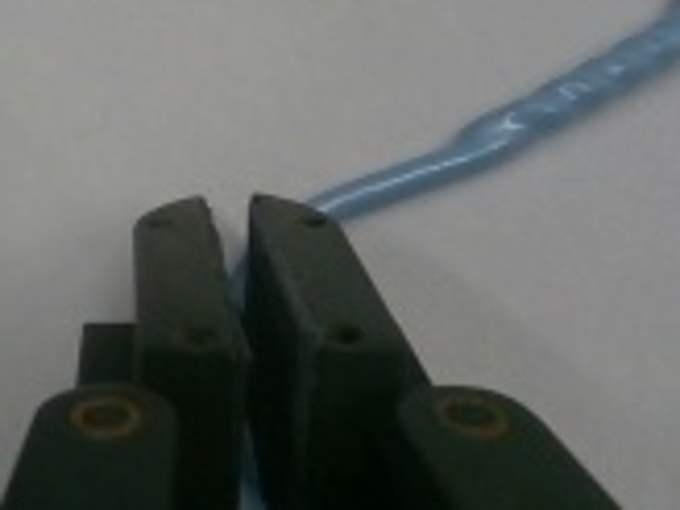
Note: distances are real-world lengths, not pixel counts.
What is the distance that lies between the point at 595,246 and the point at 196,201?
5.0 centimetres

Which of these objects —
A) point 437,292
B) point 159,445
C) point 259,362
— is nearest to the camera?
point 159,445

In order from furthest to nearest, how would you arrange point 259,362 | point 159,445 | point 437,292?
point 437,292 → point 259,362 → point 159,445

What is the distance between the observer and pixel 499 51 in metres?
0.127

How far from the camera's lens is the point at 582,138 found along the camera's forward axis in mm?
125

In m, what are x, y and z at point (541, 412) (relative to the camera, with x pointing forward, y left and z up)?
(0.115, -0.023, -0.019)

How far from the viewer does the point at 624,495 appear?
0.114 meters

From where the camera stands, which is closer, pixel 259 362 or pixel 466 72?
pixel 259 362

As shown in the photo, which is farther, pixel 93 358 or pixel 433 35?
pixel 433 35

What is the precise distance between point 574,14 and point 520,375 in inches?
1.96

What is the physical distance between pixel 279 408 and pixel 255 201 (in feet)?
0.119

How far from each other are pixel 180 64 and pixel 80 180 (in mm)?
21

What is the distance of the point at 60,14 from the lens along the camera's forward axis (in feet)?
0.400

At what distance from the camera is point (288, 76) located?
4.85 inches

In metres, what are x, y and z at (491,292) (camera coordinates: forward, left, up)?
(0.118, -0.018, -0.005)

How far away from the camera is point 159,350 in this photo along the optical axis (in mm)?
72

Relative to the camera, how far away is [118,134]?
4.66 inches

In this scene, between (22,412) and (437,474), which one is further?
(22,412)

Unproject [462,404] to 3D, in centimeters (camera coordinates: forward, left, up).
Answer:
(7.5, -0.9, -1.2)

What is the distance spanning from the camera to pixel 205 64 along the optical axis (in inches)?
4.82

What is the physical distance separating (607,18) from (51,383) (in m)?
0.088

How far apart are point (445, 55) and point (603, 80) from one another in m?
0.020

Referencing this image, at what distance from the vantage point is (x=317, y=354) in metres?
0.075
